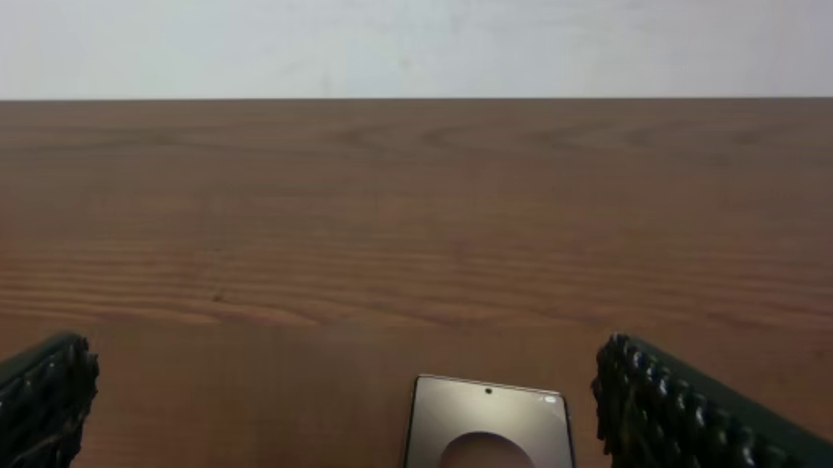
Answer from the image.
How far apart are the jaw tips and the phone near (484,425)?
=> Around 19.1 cm
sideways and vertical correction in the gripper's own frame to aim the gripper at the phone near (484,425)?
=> Right: 6.6 cm and down: 14.7 cm
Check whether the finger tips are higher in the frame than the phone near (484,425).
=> Yes
